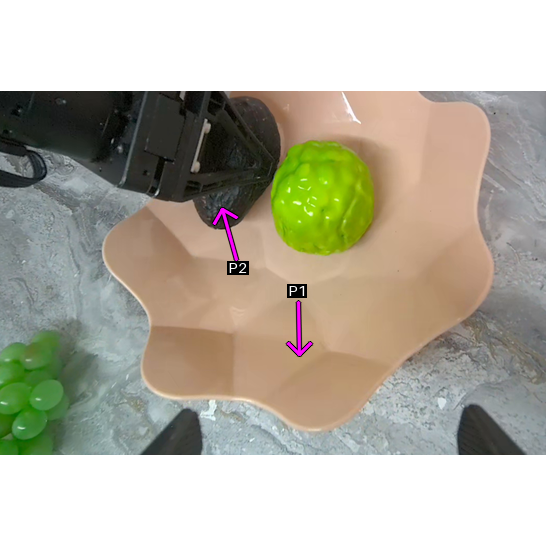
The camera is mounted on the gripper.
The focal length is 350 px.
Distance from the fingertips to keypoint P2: 17.5 cm.
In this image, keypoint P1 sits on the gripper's left.
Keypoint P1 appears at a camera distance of 21.3 cm.
